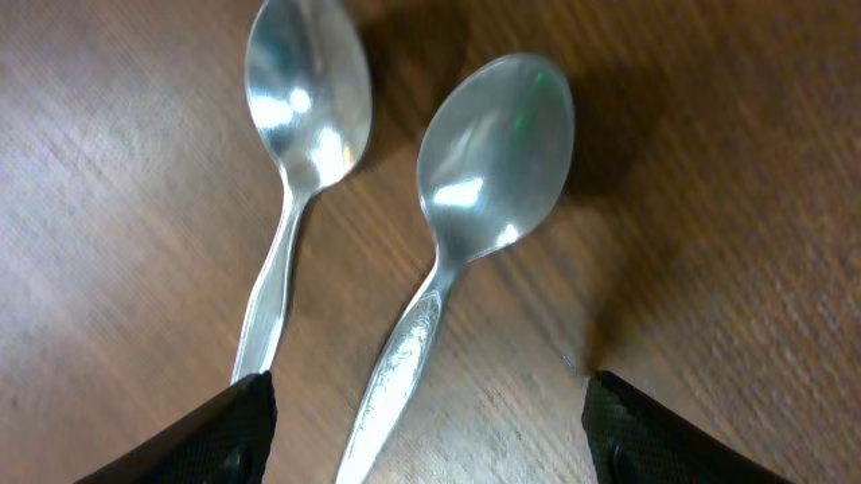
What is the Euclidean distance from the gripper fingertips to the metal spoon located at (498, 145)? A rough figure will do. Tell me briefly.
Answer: 56 millimeters in a straight line.
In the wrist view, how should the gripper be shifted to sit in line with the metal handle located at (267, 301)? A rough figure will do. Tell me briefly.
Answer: Approximately 41 millimeters to the left and 10 millimeters up.
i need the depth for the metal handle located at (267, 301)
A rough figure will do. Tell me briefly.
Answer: Its depth is about 110 millimeters.
